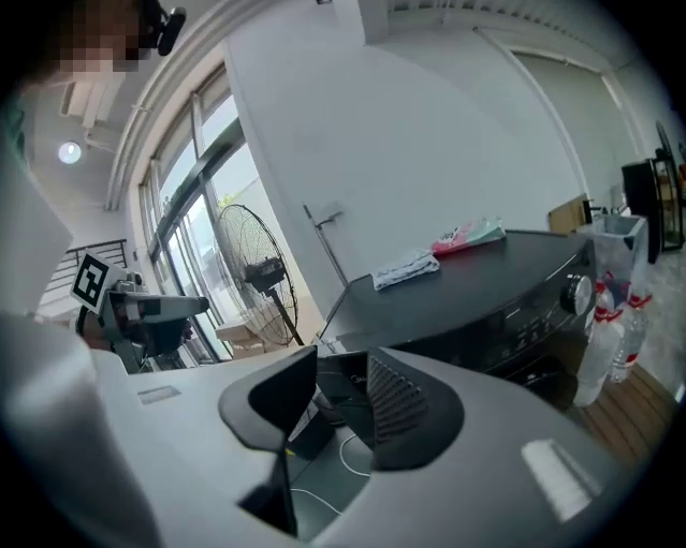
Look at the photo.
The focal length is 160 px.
* **closest between the spot at pixel 410,300 and the spot at pixel 221,180:** spot at pixel 410,300
* **depth margin the spot at pixel 250,163 over the spot at pixel 280,176 (mm):** 360
* **depth to the spot at pixel 464,211 (mm):** 758
* **depth of the spot at pixel 332,291 (mm):** 1052
* **the spot at pixel 203,337 camera depth (mm):** 2001
* **measured distance the spot at pixel 203,337 to the spot at pixel 332,291 (mm):** 2496
